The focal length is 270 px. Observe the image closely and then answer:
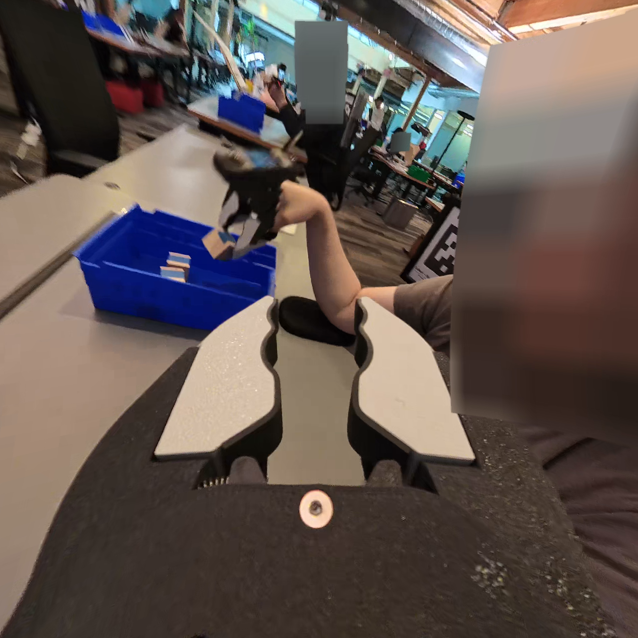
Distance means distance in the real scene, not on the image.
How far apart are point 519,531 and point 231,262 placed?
0.633m

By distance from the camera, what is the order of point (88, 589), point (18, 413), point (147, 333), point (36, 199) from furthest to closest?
point (36, 199), point (147, 333), point (18, 413), point (88, 589)

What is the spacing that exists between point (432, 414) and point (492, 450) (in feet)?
0.047

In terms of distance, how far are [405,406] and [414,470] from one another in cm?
1.6

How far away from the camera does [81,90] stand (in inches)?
43.18

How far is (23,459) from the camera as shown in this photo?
279 millimetres

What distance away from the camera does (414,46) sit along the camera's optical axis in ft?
16.244

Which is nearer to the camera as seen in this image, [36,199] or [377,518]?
[377,518]

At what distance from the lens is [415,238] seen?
14.599 ft

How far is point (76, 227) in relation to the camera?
1.856 ft

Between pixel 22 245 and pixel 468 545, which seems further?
pixel 22 245

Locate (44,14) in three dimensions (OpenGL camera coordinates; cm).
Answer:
(-94.2, 104.8, -93.6)

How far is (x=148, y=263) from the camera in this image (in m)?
0.563

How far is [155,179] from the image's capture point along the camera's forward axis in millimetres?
935

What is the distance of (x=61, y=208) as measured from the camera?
1.939 feet

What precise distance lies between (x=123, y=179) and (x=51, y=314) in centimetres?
65.6

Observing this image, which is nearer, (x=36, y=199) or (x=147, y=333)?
(x=147, y=333)

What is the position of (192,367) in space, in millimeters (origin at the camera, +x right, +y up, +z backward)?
(-39, -15, -85)

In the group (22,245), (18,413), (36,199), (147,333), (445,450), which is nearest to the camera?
(445,450)

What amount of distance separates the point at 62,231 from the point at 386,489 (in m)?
0.742

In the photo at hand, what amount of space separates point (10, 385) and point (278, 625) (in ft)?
1.490

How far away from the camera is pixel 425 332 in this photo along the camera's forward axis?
0.517 m

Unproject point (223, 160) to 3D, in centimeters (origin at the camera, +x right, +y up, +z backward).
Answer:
(-12.1, 20.3, -34.9)
